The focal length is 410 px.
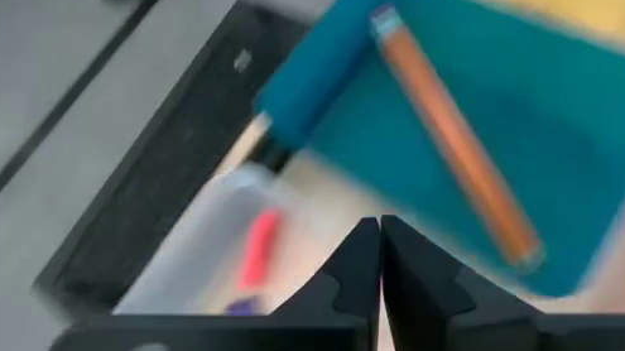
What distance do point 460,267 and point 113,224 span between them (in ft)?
2.12

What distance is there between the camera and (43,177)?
1467 millimetres

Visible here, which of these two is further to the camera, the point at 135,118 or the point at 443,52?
the point at 135,118

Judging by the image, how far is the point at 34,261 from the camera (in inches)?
53.40

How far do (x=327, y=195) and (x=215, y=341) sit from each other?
0.24 metres

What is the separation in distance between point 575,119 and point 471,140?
63 millimetres

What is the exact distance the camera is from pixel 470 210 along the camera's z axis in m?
0.24

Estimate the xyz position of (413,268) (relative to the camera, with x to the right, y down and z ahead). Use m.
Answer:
(0.018, 0.017, 0.074)

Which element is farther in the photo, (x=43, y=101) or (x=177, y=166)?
(x=43, y=101)

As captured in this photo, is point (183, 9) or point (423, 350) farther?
point (183, 9)

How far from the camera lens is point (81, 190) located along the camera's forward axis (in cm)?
139.8

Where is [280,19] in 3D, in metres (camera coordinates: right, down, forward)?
(-0.051, -0.257, 0.670)

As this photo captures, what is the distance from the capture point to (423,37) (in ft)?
0.88

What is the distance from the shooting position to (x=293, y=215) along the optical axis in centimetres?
27.6

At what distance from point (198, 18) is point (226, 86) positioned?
1.00m

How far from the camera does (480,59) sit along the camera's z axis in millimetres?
251

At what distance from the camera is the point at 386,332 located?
0.24m
